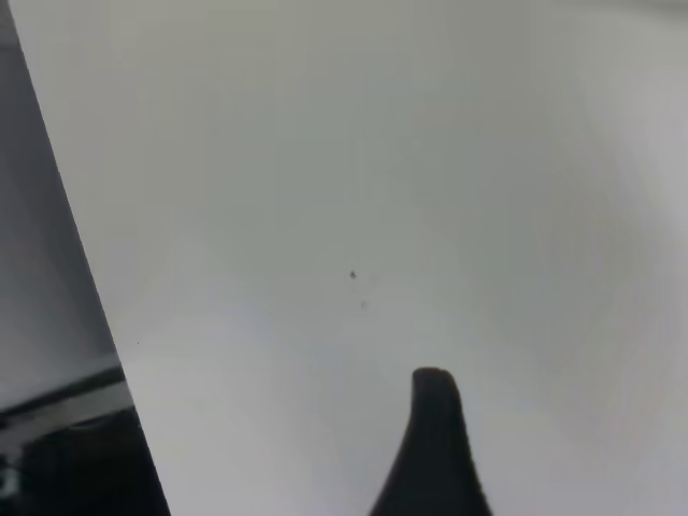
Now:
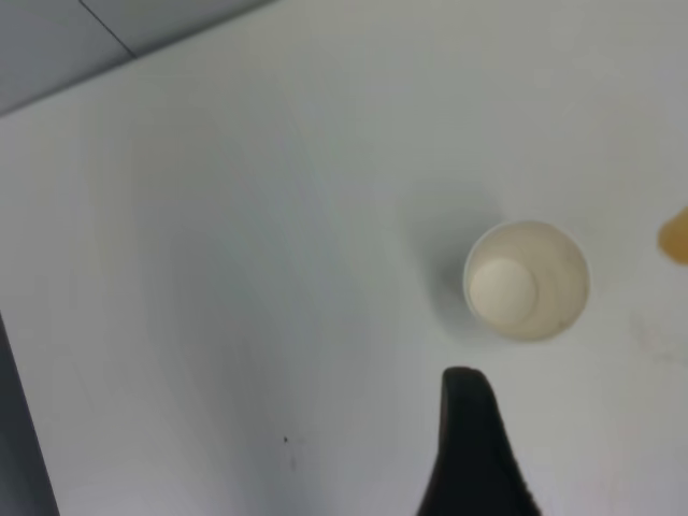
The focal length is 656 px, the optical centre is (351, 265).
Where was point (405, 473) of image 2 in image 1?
[506, 323]
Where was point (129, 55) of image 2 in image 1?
out of view
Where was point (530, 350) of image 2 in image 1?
out of view
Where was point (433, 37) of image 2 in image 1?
out of view
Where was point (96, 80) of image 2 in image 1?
out of view
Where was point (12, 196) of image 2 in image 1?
out of view
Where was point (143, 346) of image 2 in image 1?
[188, 144]
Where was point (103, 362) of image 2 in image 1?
[148, 162]
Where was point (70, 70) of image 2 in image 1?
out of view
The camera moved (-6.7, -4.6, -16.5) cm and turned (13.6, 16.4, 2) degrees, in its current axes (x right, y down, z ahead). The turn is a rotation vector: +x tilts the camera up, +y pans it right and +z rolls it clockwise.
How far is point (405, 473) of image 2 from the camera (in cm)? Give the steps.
Match in image 1: (506, 323)
Lens distortion: small
Without the rotation = (506, 323) rotated by (-13.6, -16.4, -2) degrees = (322, 481)
Disparity in x = 322 − 405 = -83 px
Pixels from centre = 322 − 351 = -29 px
Depth = (focal length × move right − pixels from centre × move ahead) ÷ disparity = (656 × (-6.7) − (-29) × (-16.5)) ÷ (-83) = (-4395.2 − 478.5) ÷ (-83) = -4873.7 ÷ (-83) = 58.7 cm
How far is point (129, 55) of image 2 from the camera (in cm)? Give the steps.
Match in image 1: out of view, so can't triangulate
Depth ≈ 63.8 cm
